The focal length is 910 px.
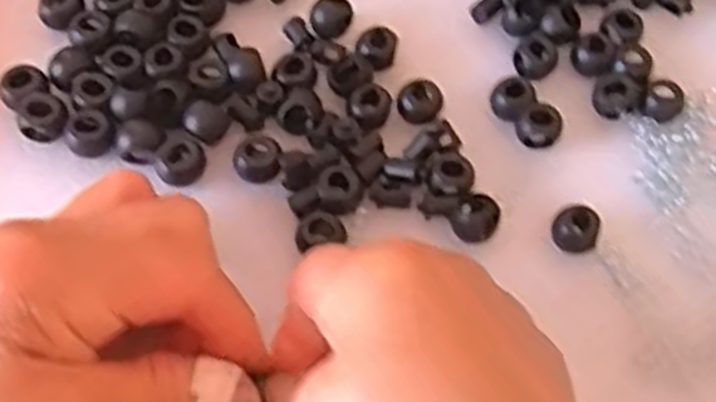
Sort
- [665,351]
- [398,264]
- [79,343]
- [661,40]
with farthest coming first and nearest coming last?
[661,40] → [665,351] → [79,343] → [398,264]

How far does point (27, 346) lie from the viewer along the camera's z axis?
23.1cm

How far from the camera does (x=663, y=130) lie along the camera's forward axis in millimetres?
346

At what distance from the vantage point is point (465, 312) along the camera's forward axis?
0.700ft

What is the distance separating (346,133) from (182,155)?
0.193ft

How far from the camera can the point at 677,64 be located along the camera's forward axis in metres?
0.37

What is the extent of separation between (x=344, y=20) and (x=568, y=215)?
0.12m

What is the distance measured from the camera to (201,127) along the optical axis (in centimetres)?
33.1

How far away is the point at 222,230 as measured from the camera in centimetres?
32.4

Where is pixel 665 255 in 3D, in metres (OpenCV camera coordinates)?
(0.109, 0.019, 0.322)

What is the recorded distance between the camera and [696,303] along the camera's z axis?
313 millimetres

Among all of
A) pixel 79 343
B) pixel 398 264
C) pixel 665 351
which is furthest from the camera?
pixel 665 351

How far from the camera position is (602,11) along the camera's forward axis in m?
0.37

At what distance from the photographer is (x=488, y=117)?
0.35 metres

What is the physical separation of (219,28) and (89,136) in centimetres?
6.9

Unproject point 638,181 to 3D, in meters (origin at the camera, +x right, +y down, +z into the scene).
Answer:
(0.104, -0.007, 0.335)

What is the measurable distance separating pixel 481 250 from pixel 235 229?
87 mm

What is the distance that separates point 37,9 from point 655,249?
25.0cm

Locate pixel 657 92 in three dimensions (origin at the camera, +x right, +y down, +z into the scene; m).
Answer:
(0.117, -0.042, 0.352)

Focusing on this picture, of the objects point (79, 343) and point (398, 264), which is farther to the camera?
point (79, 343)

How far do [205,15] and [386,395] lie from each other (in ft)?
0.67

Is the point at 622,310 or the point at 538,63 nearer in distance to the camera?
the point at 622,310

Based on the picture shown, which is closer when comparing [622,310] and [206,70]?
[622,310]
